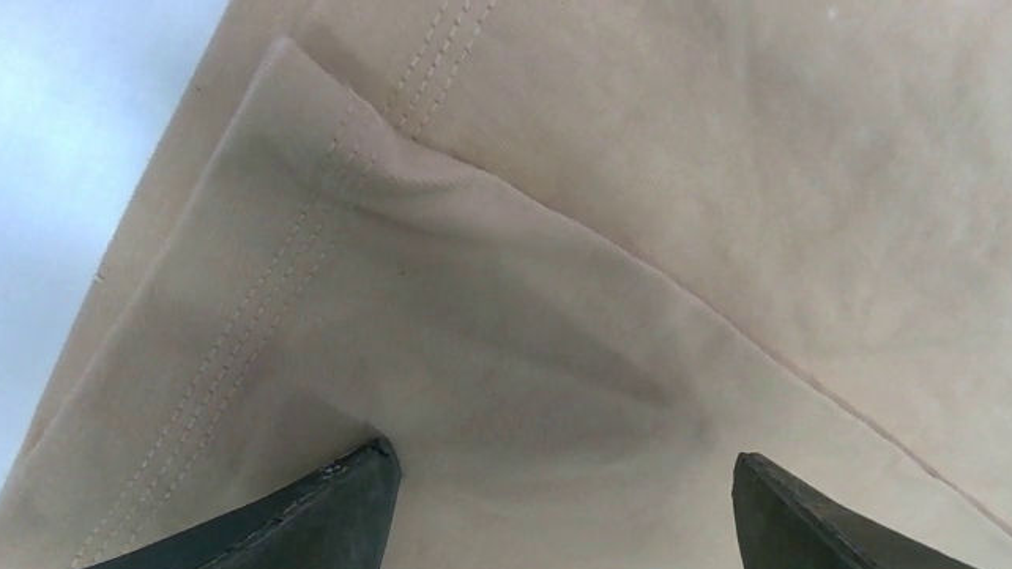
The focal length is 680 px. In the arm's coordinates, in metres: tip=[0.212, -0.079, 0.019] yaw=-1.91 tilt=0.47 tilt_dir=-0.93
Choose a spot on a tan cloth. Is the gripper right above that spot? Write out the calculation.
Tan cloth: pixel (937, 182)
Where the gripper would land: (550, 442)
Gap right in the picture ≈ 0.091 m
Gap up in the picture ≈ 0.054 m
Picture right, in the arm's axes = (cos(yaw), sin(yaw)) = (cos(-1.91), sin(-1.91)) = (-0.333, -0.943)
Picture up, in the arm's axes = (-sin(yaw), cos(yaw)) = (0.943, -0.333)
Move = gap right · picture right + gap up · picture up = 0.091 · (-0.333, -0.943) + 0.054 · (0.943, -0.333) = (0.021, -0.104) m
Target = tip + move = (0.212, -0.079) + (0.021, -0.104) = (0.233, -0.183) m
Distance to move = √(0.021² + (-0.104)²) = 0.106 m
Lined up (within 0.02 m)? 0.106 ≥ 0.02, so no
